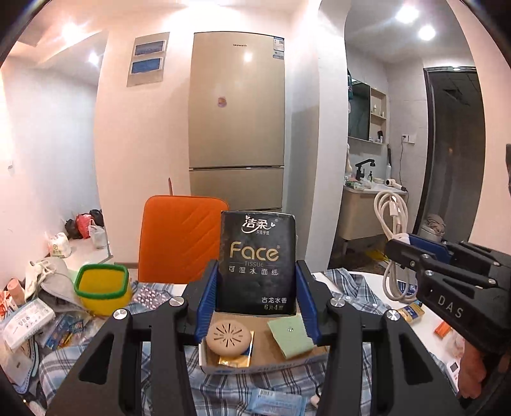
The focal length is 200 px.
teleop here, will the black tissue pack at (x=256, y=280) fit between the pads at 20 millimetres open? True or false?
false
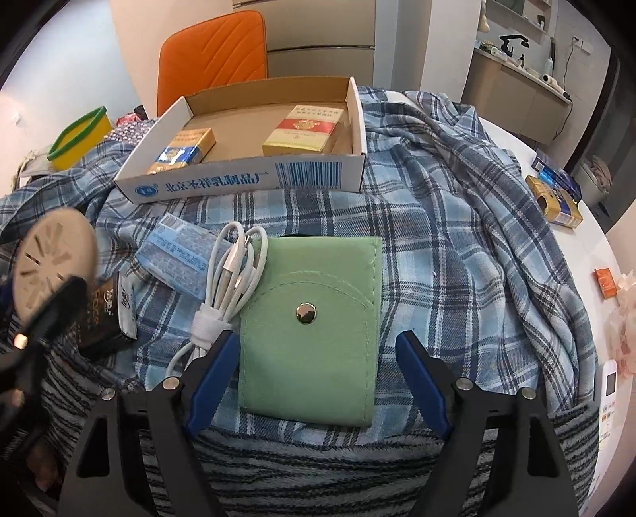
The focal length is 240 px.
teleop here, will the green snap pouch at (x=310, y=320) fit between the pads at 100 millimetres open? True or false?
true
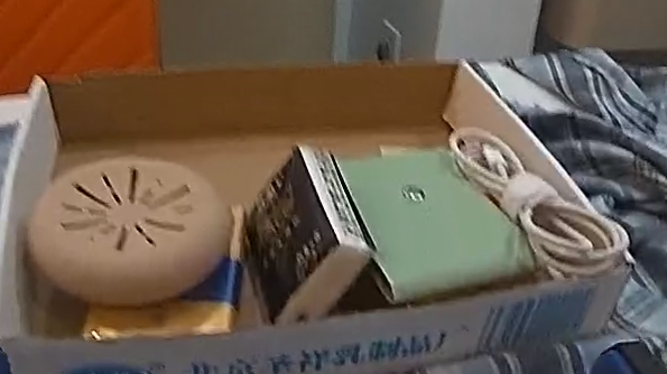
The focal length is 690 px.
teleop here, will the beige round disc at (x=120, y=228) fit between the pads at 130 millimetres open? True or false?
true
